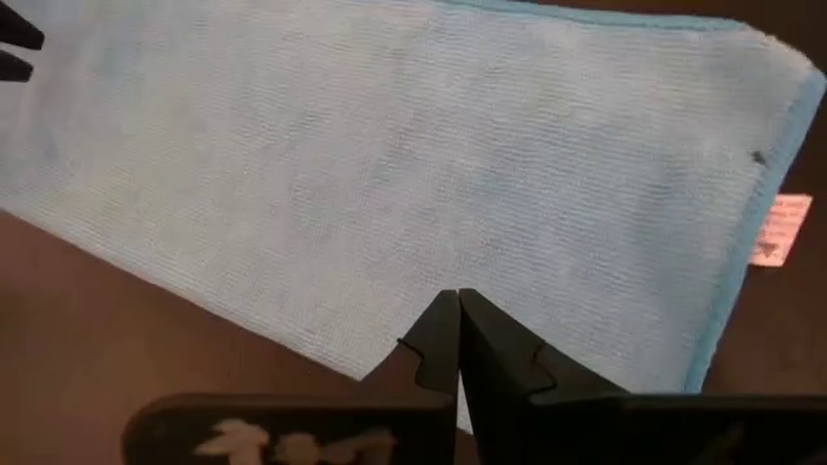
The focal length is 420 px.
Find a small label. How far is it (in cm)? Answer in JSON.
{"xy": [779, 226], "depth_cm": 12.2}
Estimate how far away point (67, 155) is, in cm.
21.9
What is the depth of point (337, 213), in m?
0.17
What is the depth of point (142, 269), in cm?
20.0
